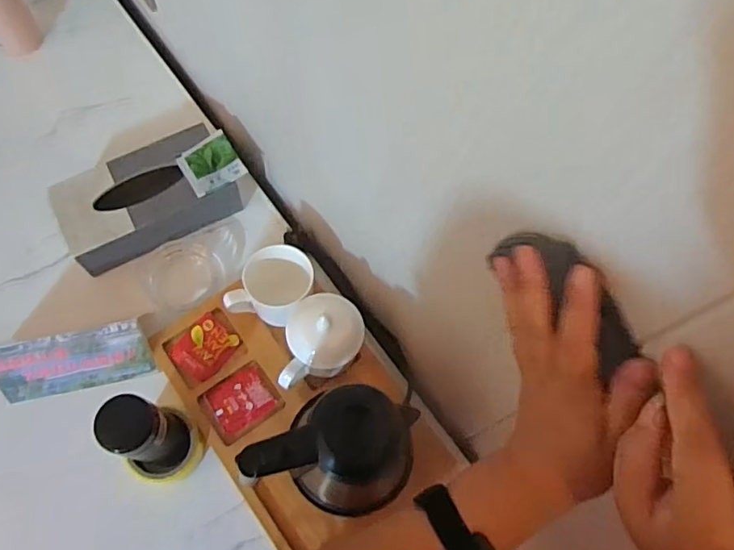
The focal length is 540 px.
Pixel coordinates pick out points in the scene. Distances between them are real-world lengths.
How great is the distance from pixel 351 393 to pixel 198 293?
359 millimetres

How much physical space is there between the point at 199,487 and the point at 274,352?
20.0 cm

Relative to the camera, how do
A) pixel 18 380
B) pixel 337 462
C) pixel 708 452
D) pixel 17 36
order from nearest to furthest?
pixel 708 452, pixel 337 462, pixel 18 380, pixel 17 36

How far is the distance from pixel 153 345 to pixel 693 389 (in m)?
0.62

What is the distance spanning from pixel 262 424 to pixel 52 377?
289 mm

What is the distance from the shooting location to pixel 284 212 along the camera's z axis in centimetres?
83.5

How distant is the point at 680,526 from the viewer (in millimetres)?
293

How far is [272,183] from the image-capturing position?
2.740 feet

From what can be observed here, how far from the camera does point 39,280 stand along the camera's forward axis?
1.03 metres

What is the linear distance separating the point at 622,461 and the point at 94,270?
2.287ft

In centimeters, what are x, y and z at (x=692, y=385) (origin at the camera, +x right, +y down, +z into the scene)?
(16.4, 5.8, 29.1)

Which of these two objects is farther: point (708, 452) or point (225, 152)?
point (225, 152)

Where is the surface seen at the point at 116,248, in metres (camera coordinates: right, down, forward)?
(-0.349, -0.035, 0.731)

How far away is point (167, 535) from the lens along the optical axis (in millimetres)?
661

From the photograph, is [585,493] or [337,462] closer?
[585,493]

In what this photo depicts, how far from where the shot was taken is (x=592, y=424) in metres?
0.35

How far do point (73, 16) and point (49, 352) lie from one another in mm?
658

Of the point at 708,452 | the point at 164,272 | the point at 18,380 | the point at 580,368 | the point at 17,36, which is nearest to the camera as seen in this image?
the point at 708,452

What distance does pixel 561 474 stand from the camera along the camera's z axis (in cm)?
36.3

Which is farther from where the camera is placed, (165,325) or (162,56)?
(162,56)

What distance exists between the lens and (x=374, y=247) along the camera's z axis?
2.617ft

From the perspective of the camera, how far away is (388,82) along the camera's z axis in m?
0.91

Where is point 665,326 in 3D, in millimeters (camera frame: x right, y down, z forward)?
(163, 29, 316)
